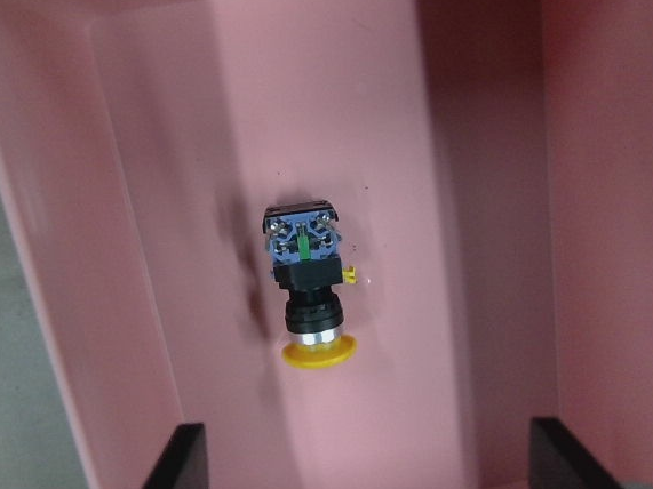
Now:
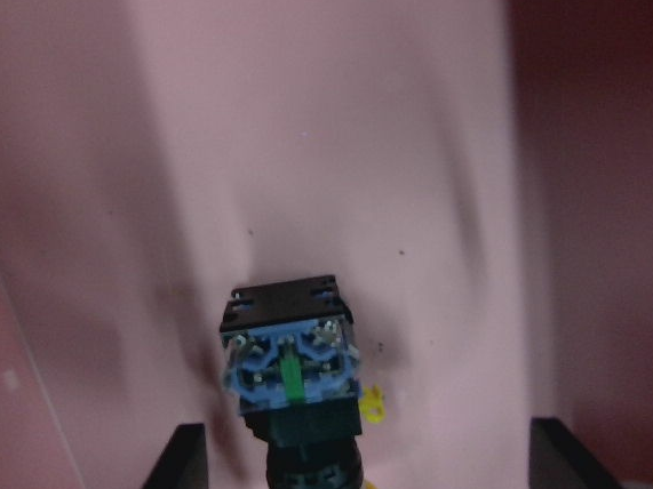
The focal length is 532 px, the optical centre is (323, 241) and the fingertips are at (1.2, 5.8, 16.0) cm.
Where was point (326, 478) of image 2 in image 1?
[322, 310]
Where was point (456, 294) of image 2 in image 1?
[399, 216]
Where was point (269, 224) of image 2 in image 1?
[289, 169]
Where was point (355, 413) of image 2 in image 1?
[339, 268]
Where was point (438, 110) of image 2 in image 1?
[387, 104]
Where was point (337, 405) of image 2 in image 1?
[329, 262]
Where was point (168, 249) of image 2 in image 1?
[230, 182]
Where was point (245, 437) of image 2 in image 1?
[271, 307]
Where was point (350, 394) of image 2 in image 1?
[336, 257]
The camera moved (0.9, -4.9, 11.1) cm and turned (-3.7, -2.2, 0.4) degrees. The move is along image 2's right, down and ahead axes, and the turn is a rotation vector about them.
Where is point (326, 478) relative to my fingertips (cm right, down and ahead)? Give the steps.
Same point in image 1: (322, 310)
Lens distortion: small
Corrected for the turn = (322, 310) rotated by (3.7, 2.2, -0.4) degrees = (343, 275)
Shift in y = 275 - 478 = -203 px
Pixels from centre = 275 - 241 = 34 px
Depth = (focal length · move down - pixels from centre · move ahead) / shift = (532 · (-4.9) - 34 · 11.1) / (-203) = (-2606.8 - 377.4) / (-203) = -2984.2 / (-203) = 14.7 cm
Right of the camera = (x - centre x) · depth / focal length = (326 - 323) · 14.7 / 532 = 0.1 cm
Down from the camera = (y - centre y) · depth / focal length = (478 - 241) · 14.7 / 532 = 6.5 cm
Offset = (right, down, depth) - fingertips = (0.1, 6.5, 14.7) - (1.2, 5.8, 16.0) = (-1.1, 0.7, -1.3) cm
Would the fingertips close on that exact spot? yes
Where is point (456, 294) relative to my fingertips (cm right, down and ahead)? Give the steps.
Same point in image 1: (399, 216)
Lens distortion: small
Corrected for the turn = (399, 216) rotated by (3.7, 2.2, -0.4) degrees = (420, 181)
Shift in y = 181 - 294 = -113 px
Pixels from centre = 181 - 241 = -60 px
Depth = (focal length · move down - pixels from centre · move ahead) / shift = (532 · (-4.9) - (-60) · 11.1) / (-113) = (-2606.8 - (-666)) / (-113) = -1940.8 / (-113) = 17.2 cm
Right of the camera = (x - centre x) · depth / focal length = (456 - 323) · 17.2 / 532 = 4.3 cm
Down from the camera = (y - centre y) · depth / focal length = (294 - 241) · 17.2 / 532 = 1.7 cm
Offset = (right, down, depth) - fingertips = (4.3, 1.7, 17.2) - (1.2, 5.8, 16.0) = (3.1, -4.1, 1.2) cm
Would the fingertips close on that exact spot? no
